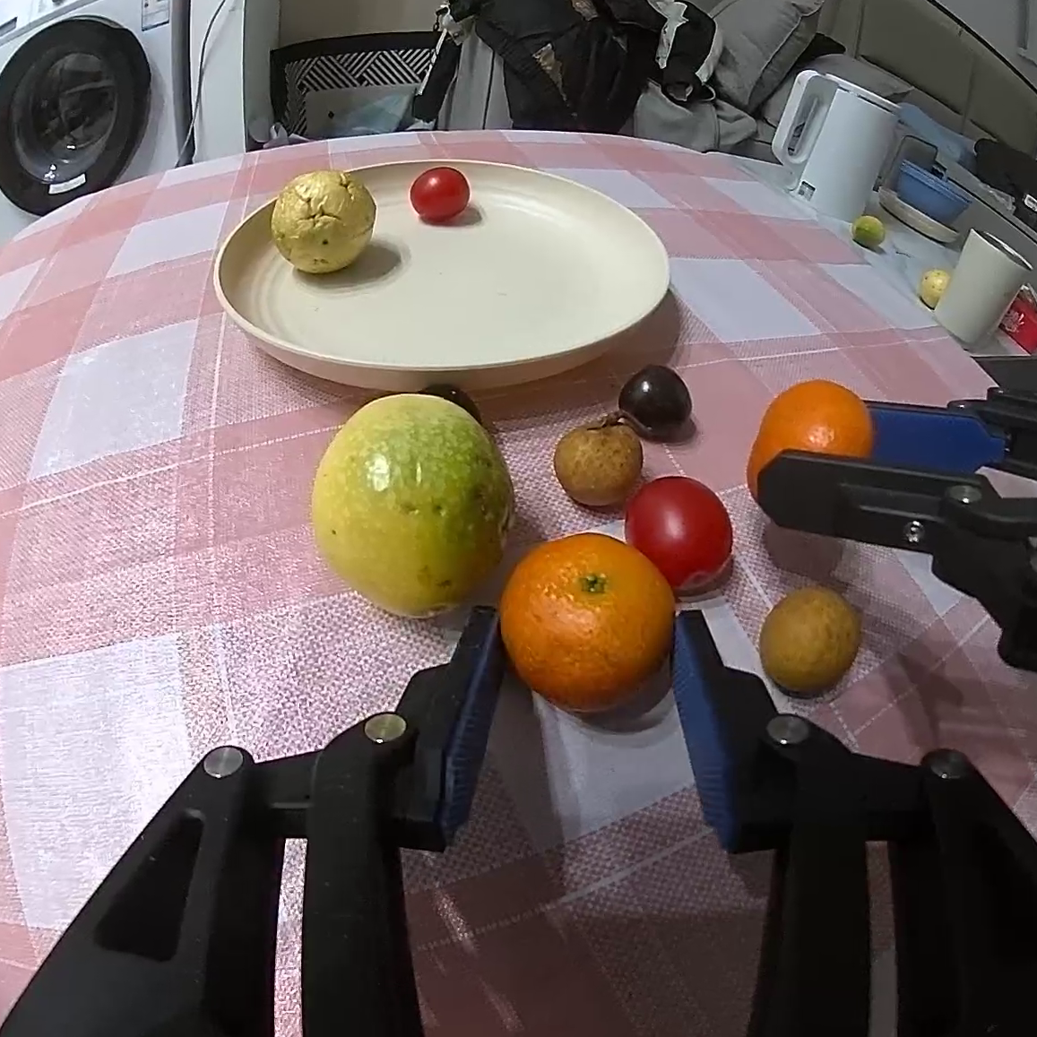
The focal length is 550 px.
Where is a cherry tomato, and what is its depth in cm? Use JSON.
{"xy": [678, 531], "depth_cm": 13.7}
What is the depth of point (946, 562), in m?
0.088
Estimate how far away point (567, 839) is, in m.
0.103
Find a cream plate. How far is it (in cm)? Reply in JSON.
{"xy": [513, 296], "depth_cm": 22.6}
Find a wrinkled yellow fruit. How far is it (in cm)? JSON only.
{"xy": [324, 221], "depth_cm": 18.5}
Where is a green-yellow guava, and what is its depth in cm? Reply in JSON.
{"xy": [411, 506], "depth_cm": 10.7}
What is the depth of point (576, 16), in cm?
72.1
